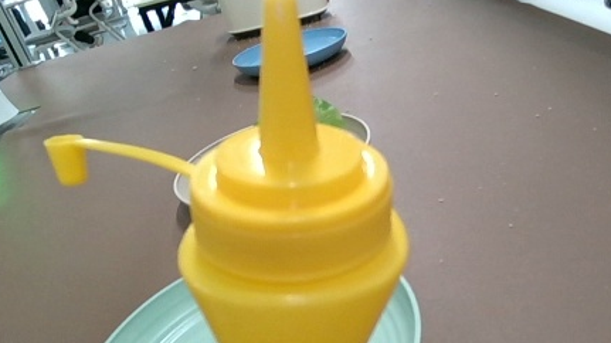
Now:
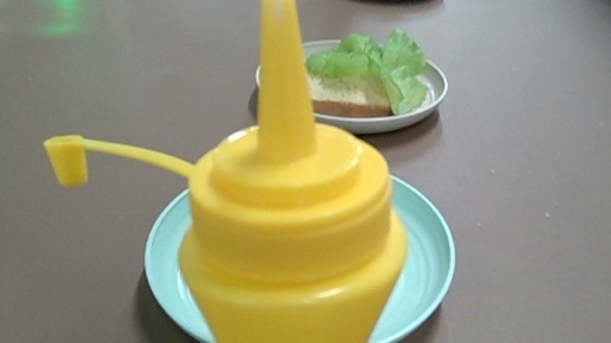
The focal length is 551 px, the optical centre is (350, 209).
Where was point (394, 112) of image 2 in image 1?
hidden
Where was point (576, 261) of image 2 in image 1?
[556, 263]
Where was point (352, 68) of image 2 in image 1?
hidden
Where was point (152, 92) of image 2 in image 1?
[75, 240]
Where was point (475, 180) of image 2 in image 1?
[426, 215]
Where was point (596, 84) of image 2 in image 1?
[520, 79]
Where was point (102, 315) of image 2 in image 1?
out of view
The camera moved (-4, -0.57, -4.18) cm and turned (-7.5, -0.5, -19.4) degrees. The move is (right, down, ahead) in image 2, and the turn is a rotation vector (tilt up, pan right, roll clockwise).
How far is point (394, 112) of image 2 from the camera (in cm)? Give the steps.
Match in image 1: hidden, so can't triangulate
Depth ≈ 51.7 cm
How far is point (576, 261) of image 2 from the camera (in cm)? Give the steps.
Match in image 1: (556, 263)
Lens distortion: small
With the camera's turn undone = (556, 263) rotated by (7.5, 0.5, 19.4) degrees = (541, 258)
Disparity in x = 541 − 576 = -35 px
Pixels from centre = 541 − 350 = 191 px
Depth = (focal length × move right − pixels from centre × move ahead) ÷ disparity = (551 × (-4) − 191 × (-4.18)) ÷ (-35) = (-2204 − (-798.38)) ÷ (-35) = -1405.62 ÷ (-35) = 40.2 cm
